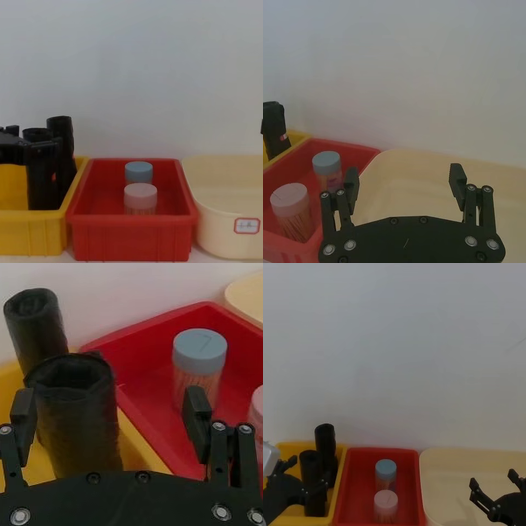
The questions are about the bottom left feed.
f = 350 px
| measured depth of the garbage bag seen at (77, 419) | 0.180 m. |
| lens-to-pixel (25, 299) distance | 0.267 m. |
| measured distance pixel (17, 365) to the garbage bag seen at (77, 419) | 0.220 m. |
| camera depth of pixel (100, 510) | 0.111 m. |
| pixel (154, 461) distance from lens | 0.265 m. |
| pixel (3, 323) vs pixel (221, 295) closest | Pixel (3, 323). |
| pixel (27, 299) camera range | 0.267 m. |
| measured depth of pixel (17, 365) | 0.372 m. |
